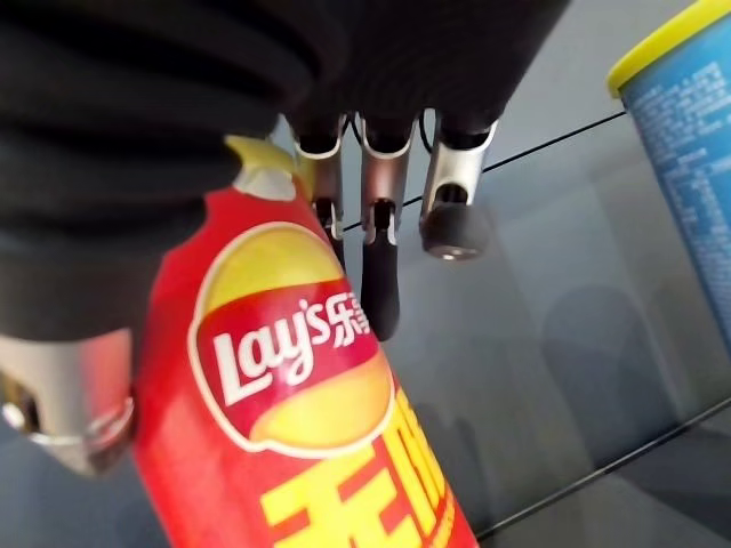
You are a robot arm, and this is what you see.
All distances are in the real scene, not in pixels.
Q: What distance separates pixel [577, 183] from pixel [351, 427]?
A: about 264 mm
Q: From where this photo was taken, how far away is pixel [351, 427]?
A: about 80 mm
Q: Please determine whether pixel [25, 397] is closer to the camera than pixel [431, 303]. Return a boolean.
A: true
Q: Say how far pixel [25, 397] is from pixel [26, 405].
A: about 2 mm
